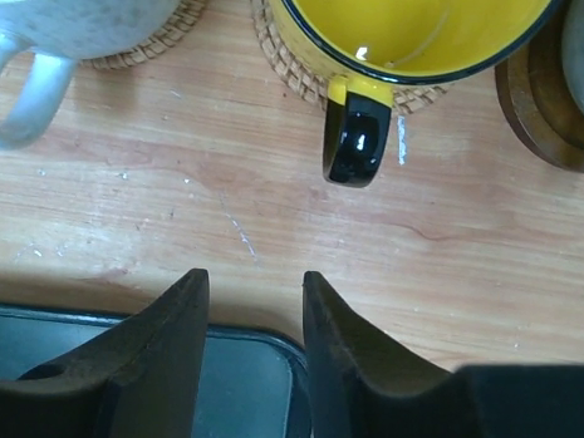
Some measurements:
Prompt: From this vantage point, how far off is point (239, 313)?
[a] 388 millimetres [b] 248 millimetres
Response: [b]

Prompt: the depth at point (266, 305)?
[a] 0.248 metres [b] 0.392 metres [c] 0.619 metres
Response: [a]

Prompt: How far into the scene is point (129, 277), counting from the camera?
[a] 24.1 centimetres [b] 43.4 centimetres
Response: [a]

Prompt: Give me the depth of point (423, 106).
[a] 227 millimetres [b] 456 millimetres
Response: [a]

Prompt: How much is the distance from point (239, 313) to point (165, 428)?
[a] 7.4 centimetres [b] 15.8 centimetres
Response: [b]

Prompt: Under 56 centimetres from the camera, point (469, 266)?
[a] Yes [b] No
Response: [a]

